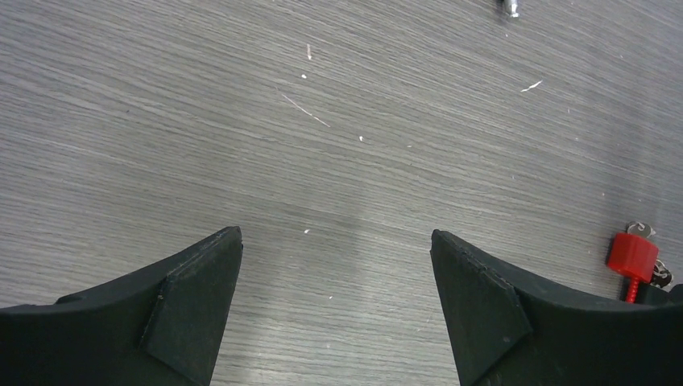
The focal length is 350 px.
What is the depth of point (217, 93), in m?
0.21
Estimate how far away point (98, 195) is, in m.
0.19
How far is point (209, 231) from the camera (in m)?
0.21
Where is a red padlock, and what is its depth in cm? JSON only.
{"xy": [634, 252], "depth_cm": 27.9}
